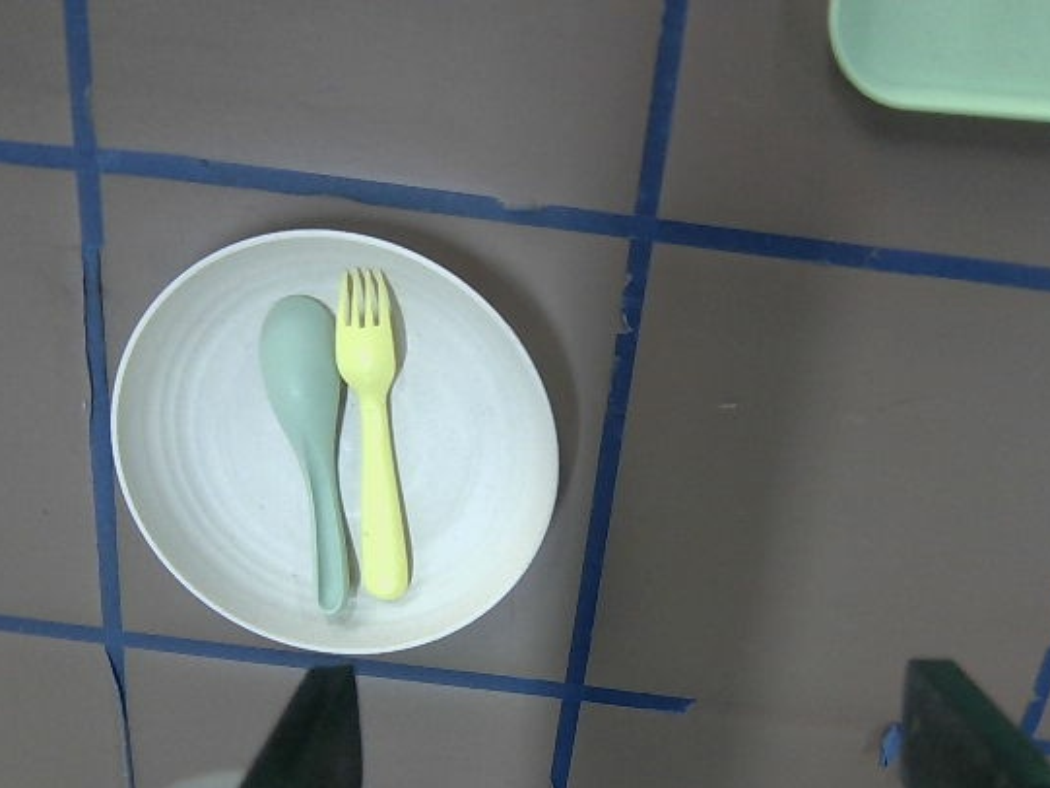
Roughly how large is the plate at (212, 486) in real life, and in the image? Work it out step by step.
True size ≈ 19.6 cm
Opposite edges: (113, 441), (556, 441)
Apparent size = 556 - 113 = 443 px
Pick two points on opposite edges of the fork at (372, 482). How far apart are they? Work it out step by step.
True size ≈ 15.5 cm
Opposite edges: (360, 270), (380, 599)
Apparent size = sqrt((380 - 360)^2 + (599 - 270)^2) = 330 px
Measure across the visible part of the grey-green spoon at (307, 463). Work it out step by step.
True size ≈ 14.7 cm
Opposite edges: (292, 298), (322, 611)
Apparent size = sqrt((322 - 292)^2 + (611 - 298)^2) = 314 px
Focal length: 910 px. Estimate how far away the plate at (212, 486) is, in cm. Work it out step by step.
Distance from the camera = focal length * true size / apparent size = 910 * 19.6 / 443 = 40.3 cm
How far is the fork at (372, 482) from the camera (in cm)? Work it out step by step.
Distance from the camera = focal length * true size / apparent size = 910 * 15.5 / 330 = 42.7 cm
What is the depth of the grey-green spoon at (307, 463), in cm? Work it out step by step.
Distance from the camera = focal length * true size / apparent size = 910 * 14.7 / 314 = 42.6 cm
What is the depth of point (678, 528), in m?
0.441
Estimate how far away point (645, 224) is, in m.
0.392
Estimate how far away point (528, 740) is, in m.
0.484
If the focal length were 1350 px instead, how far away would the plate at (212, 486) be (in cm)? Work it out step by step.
Distance from the camera = focal length * true size / apparent size = 1350 * 19.6 / 443 = 59.7 cm
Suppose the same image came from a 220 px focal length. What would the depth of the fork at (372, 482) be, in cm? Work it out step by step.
Distance from the camera = focal length * true size / apparent size = 220 * 15.5 / 330 = 10.3 cm
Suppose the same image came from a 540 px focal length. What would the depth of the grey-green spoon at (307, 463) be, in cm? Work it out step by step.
Distance from the camera = focal length * true size / apparent size = 540 * 14.7 / 314 = 25.3 cm
